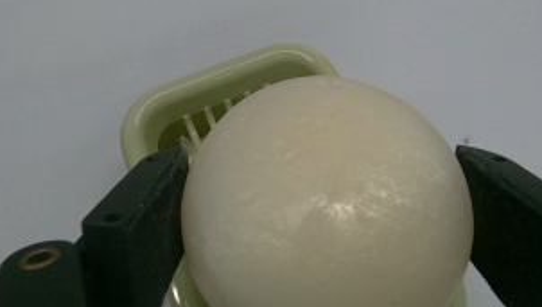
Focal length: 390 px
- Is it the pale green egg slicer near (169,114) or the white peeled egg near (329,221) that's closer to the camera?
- The white peeled egg
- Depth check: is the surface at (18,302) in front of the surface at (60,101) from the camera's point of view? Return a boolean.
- True
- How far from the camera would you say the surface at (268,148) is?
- 80 mm
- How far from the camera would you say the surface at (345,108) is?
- 83 mm
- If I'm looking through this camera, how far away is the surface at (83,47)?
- 193 mm
